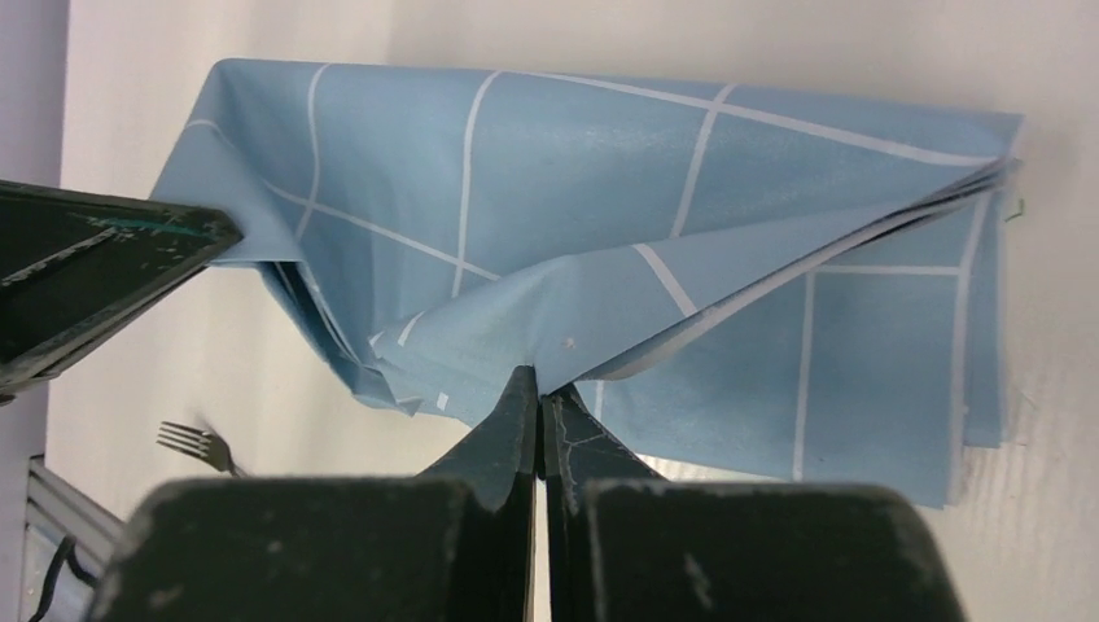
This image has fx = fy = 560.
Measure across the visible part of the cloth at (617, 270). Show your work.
Physical size ≈ 26.6 cm
Endpoints: (244, 230), (998, 312)
Apparent size = √((998 − 244)² + (312 − 230)²) = 758 px
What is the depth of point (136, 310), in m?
0.191
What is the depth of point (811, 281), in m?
0.203
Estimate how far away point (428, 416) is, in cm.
30.7
